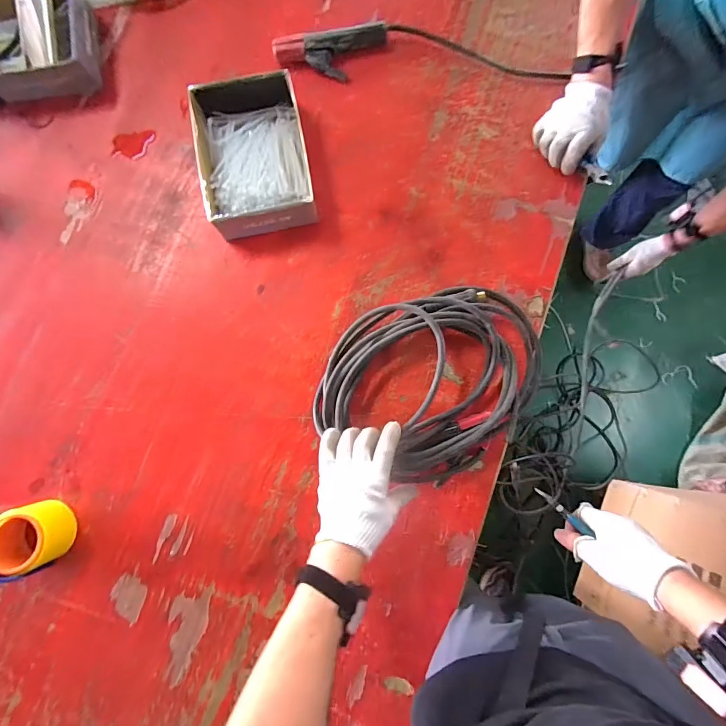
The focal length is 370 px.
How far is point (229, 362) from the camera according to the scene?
0.63 meters

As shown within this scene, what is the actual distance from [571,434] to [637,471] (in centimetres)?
30.2

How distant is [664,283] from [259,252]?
4.996 feet

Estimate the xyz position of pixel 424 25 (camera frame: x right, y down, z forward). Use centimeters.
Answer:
(11.6, -63.3, 70.3)

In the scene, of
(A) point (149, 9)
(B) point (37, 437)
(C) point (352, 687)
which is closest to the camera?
(C) point (352, 687)

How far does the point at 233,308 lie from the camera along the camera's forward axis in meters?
0.65

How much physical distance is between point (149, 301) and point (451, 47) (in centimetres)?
70.8

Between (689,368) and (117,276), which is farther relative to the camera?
(689,368)

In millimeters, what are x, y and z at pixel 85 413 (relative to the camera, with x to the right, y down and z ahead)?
(-467, 85, 630)

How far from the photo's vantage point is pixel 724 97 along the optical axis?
0.82 meters

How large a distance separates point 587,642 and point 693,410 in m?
1.29

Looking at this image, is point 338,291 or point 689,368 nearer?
point 338,291

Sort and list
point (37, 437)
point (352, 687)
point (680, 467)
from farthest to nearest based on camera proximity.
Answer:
1. point (680, 467)
2. point (37, 437)
3. point (352, 687)

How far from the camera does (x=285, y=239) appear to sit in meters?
0.66

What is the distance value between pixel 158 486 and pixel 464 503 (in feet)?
1.65

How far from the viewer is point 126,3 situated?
70.9cm

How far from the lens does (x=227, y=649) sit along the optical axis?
1.927ft

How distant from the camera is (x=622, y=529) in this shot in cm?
48.8

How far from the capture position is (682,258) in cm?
144.0

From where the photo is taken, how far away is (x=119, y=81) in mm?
708

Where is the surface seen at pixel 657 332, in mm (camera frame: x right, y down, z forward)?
(1131, -115, 1436)

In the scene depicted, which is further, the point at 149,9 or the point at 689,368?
the point at 689,368

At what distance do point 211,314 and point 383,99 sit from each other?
49.6cm
